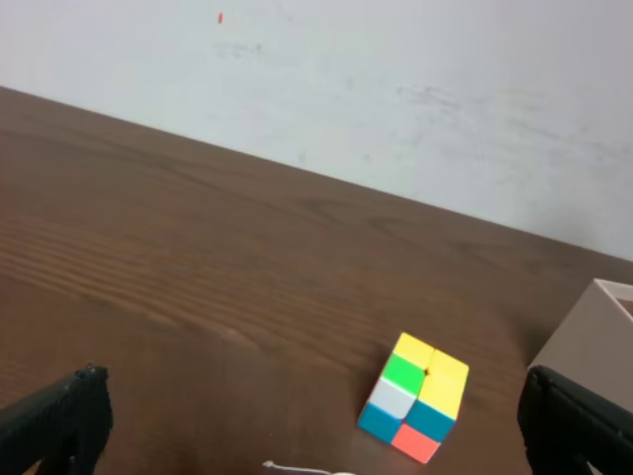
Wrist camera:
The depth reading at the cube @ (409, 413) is 10.2 inches.
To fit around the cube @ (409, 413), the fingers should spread 1.9 inches.
